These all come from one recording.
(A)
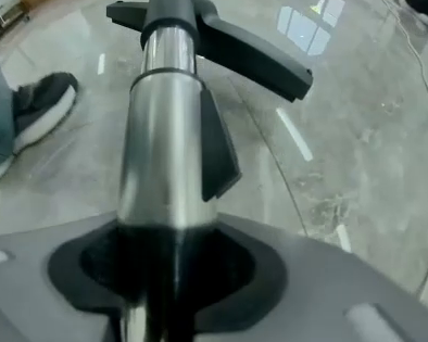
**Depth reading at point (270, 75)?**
About 10.7 centimeters

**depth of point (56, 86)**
About 14.6 centimeters

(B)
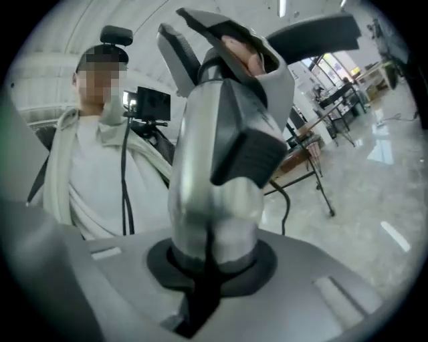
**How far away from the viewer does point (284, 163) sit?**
About 194.3 centimeters

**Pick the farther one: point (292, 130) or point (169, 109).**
Point (292, 130)

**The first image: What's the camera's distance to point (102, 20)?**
About 23.9 centimeters

